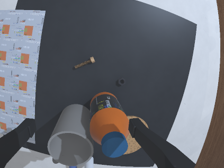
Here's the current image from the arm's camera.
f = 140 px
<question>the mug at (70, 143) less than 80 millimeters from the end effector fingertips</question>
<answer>No</answer>
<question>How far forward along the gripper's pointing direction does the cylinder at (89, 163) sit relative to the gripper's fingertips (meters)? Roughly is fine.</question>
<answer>Approx. 0.10 meters</answer>
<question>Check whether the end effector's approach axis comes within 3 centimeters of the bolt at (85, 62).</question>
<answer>No</answer>
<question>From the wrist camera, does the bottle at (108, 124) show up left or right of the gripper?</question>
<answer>Right</answer>
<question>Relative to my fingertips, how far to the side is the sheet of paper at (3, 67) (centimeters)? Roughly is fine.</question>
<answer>Left: 18 centimeters</answer>
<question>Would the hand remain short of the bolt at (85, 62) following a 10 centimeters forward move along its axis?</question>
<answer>Yes</answer>
